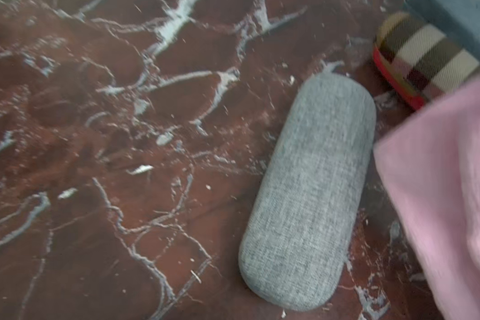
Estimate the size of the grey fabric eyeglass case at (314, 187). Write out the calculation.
True span ≈ 15.8 cm
Edges: (275, 303), (352, 80)
Span in the image = √((352 − 275)² + (303 − 80)²) = 236 px
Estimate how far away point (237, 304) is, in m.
0.192
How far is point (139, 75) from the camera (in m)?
0.241
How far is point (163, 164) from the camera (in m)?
0.217
